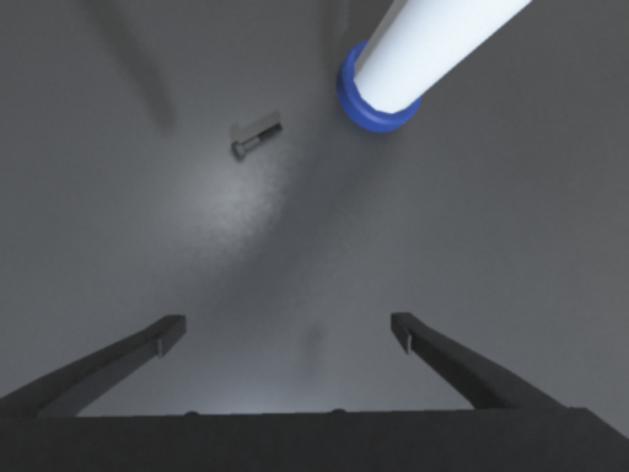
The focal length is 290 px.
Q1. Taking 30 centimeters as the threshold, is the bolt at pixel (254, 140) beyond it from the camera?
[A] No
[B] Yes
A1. [A]

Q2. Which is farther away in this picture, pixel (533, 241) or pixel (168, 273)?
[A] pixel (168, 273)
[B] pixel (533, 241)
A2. [B]

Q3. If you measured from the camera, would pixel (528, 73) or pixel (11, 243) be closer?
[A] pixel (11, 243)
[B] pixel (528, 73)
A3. [A]

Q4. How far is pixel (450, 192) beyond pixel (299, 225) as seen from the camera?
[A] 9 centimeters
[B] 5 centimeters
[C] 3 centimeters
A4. [B]

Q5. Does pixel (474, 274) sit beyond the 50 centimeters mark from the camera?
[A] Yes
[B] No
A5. [B]

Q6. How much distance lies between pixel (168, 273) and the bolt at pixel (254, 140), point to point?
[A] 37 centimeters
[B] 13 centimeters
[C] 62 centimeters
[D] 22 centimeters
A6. [B]

